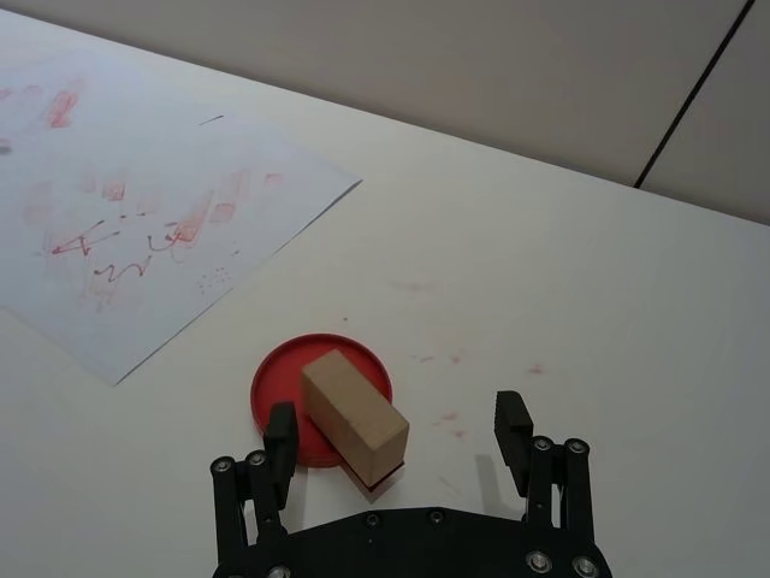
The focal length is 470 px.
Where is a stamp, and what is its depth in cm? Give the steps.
Pixel: (351, 419)
Edges: (306, 365), (398, 466)
Size in the image = √((398 − 306)² + (466 − 365)²) = 137 px
Physical size ≈ 5.7 cm
Depth = focal length × physical size / size in the image = 470 × 5.7 / 137 = 19.6 cm
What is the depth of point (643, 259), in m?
0.333
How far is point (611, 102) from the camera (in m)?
0.371
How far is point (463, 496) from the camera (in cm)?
20.7
